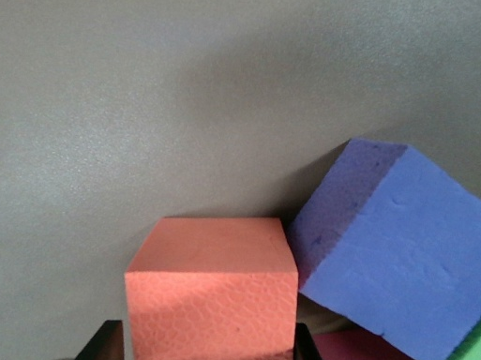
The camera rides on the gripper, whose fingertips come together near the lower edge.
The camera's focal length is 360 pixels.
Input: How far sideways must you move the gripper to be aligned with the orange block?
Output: 0.2 in right
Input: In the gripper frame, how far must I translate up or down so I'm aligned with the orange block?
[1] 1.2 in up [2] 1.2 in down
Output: [1] 1.2 in up
